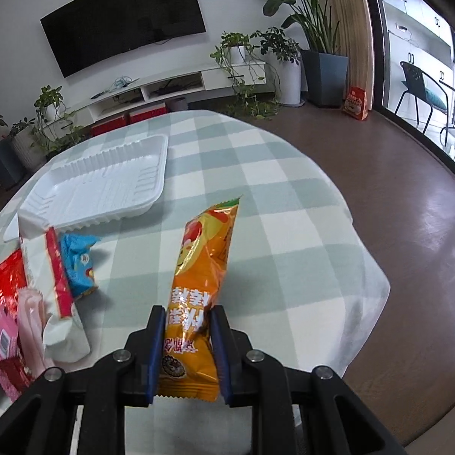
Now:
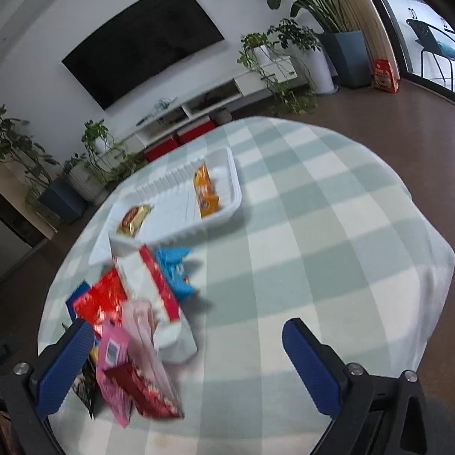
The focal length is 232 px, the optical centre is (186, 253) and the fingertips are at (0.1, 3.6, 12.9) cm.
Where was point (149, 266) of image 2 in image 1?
[50, 253]
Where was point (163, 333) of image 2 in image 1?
[53, 329]
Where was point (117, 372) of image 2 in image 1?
[7, 366]
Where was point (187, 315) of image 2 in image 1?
[83, 311]
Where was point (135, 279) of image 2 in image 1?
[36, 265]
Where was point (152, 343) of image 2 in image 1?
[41, 339]
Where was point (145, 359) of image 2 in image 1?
[37, 355]
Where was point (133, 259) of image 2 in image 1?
[38, 242]
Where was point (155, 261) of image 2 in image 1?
[58, 247]
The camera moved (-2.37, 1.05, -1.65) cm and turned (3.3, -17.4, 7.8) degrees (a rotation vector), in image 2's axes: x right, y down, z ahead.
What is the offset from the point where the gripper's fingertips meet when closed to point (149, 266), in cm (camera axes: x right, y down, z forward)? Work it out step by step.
Match in image 1: (50, 253)
Lens distortion: too large to triangulate
Estimated depth ≈ 23.1 cm
Right of the camera = (x - centre x) * depth / focal length = (149 - 186) * 23.1 / 232 = -3.7 cm
Down from the camera = (y - centre y) * depth / focal length = (266 - 253) * 23.1 / 232 = 1.3 cm
From the fingertips = (right, down, depth) - fingertips = (-3.7, 1.3, 23.1) - (0.1, 3.6, 12.9) = (-3.8, -2.3, 10.2) cm
Would the fingertips close on that exact spot? no
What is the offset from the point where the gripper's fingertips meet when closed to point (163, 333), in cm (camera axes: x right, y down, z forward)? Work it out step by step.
Match in image 1: (53, 329)
Lens distortion: too large to triangulate
Estimated depth ≈ 17.7 cm
Right of the camera ≈ -1.8 cm
Down from the camera ≈ 6.4 cm
From the fingertips = (right, down, depth) - fingertips = (-1.8, 6.4, 17.7) - (0.1, 3.6, 12.9) = (-1.9, 2.8, 4.8) cm
Would the fingertips close on that exact spot? no
